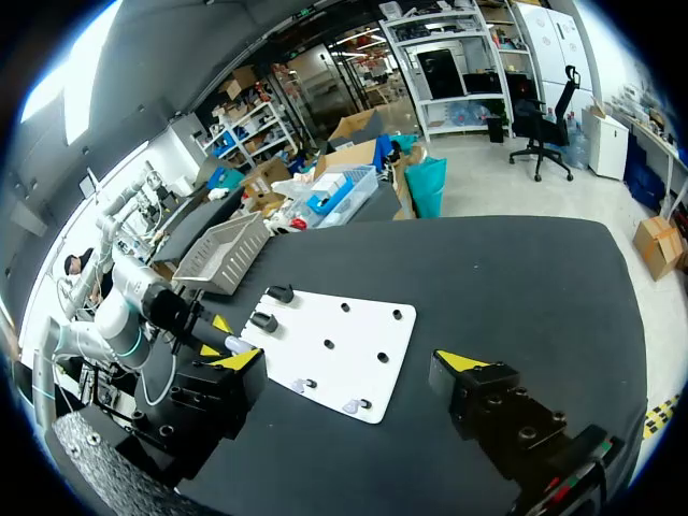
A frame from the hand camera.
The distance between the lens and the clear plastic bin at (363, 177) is 71 centimeters.
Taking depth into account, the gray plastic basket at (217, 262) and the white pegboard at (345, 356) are 61 centimeters apart.
